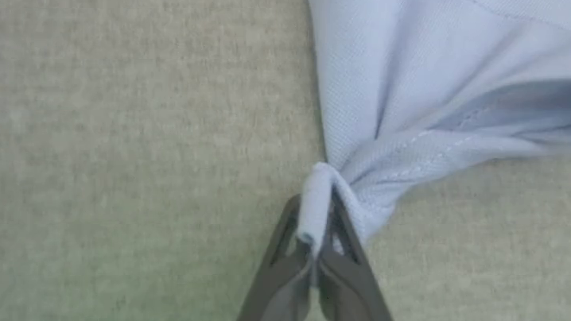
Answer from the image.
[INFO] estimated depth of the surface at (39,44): 12.0 centimetres
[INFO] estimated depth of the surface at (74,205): 11.0 centimetres
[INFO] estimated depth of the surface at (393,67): 13.0 centimetres
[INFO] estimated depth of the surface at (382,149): 11.5 centimetres
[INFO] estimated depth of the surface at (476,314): 12.4 centimetres
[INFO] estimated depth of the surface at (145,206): 11.3 centimetres
